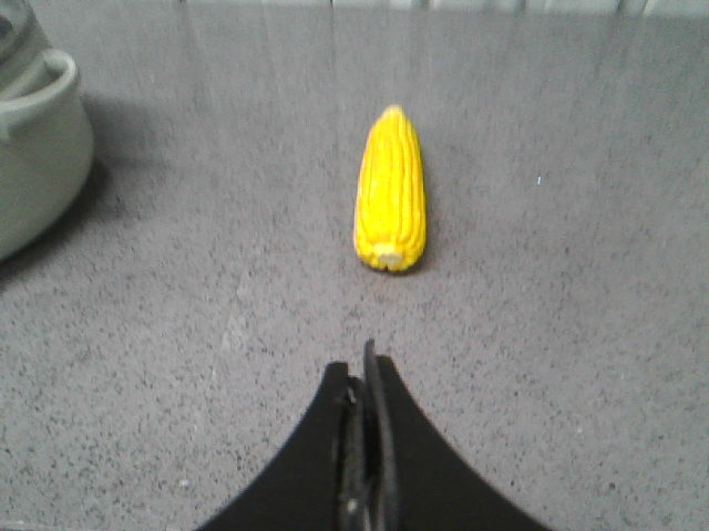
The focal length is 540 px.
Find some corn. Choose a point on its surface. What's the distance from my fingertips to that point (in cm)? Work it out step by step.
Where the fingertips would meet: at (364, 402), depth ≈ 11.7 cm
Corn: at (390, 212), depth ≈ 37.6 cm
Ahead = object depth - fingertip depth = 37.6 - 11.7 = 25.9 cm
Right of the fingertips ≈ 2.4 cm
Down from the fingertips ≈ -5.9 cm
Straight-line distance = √(ahead² + right² + down²) = √(25.9² + 2.4² + (-5.9)²) = 26.7 cm
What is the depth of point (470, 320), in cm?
36.8
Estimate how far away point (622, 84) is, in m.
0.562
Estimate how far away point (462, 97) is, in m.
0.549
